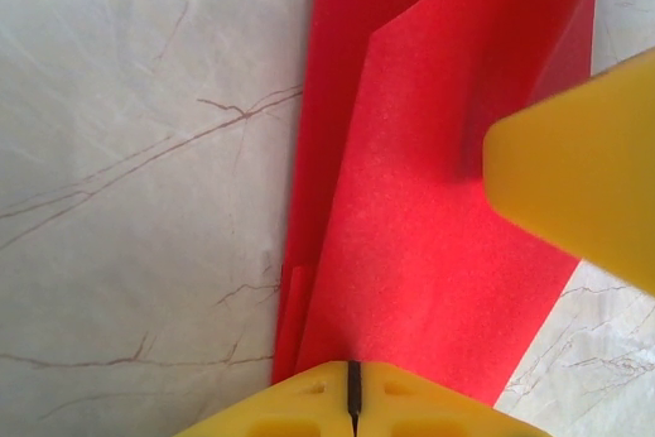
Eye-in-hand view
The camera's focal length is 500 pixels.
How far must the fingertips go to be at the red sheet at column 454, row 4? In centimetres, please.
7.6 cm
